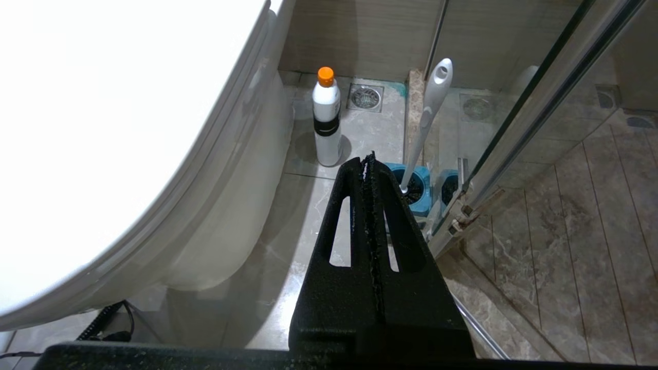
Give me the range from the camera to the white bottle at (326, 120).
~0.680 m
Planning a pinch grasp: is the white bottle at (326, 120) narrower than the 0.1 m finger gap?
Yes
